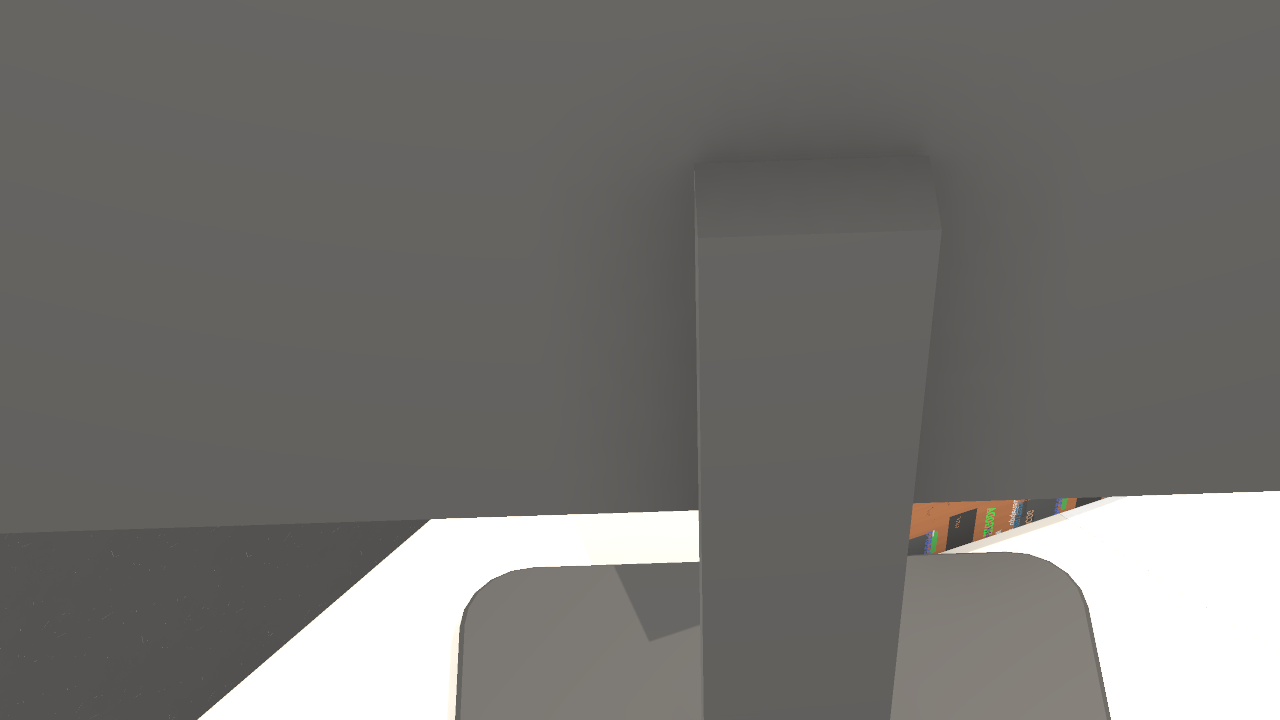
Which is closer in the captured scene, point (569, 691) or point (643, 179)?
point (643, 179)

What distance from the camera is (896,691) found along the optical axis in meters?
0.71

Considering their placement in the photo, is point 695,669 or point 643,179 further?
point 695,669

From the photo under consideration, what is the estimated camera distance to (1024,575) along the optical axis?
2.431 feet

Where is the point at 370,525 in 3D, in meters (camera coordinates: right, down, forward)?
(-0.152, 0.094, 1.187)

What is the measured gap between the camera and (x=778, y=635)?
58.8cm

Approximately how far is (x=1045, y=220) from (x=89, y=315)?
0.780 feet

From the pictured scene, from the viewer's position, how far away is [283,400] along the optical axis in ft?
1.81

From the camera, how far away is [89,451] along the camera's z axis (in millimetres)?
565

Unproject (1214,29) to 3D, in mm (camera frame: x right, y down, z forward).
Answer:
(128, -73, 466)

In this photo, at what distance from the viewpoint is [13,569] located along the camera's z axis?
0.97 m

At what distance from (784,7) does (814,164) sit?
0.04m

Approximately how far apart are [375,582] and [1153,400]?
1.035 ft

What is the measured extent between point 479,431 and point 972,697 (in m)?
0.23

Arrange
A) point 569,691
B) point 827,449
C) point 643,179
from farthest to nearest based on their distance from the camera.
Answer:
point 569,691
point 827,449
point 643,179

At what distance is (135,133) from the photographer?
483 mm

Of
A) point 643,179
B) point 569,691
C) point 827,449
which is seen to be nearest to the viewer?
point 643,179

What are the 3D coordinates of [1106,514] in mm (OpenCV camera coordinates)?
(171, 57, 771)

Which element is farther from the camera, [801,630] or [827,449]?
[801,630]

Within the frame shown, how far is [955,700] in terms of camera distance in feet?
2.32

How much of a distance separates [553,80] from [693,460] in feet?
0.45

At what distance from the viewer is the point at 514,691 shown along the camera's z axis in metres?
0.71

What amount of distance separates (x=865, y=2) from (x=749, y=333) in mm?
85
